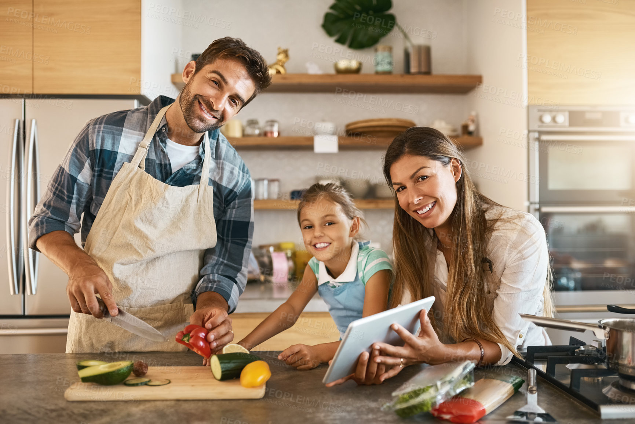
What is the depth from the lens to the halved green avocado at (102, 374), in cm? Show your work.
Edges: (79, 375), (133, 367)
Actual size across the view ≈ 12.3 cm
Apparent size = sqrt((133 - 79)^2 + (375 - 367)^2) = 55 px
Focal length ≈ 460 px
Depth = focal length * actual size / apparent size = 460 * 12.3 / 55 = 102.9 cm
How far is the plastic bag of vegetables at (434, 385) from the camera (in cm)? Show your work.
Edges: (385, 408), (468, 360)
Actual size across the view ≈ 19.6 cm
Apparent size = sqrt((468 - 385)^2 + (408 - 360)^2) = 96 px
Depth = focal length * actual size / apparent size = 460 * 19.6 / 96 = 93.9 cm
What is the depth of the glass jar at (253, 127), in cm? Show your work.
Edges: (243, 129), (260, 129)
Actual size across the view ≈ 11.9 cm
Apparent size = 260 - 243 = 17 px
Depth = focal length * actual size / apparent size = 460 * 11.9 / 17 = 322.0 cm
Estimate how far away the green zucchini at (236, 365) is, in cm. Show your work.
Edges: (210, 364), (261, 359)
Actual size across the view ≈ 12.3 cm
Apparent size = sqrt((261 - 210)^2 + (364 - 359)^2) = 51 px
Depth = focal length * actual size / apparent size = 460 * 12.3 / 51 = 110.9 cm
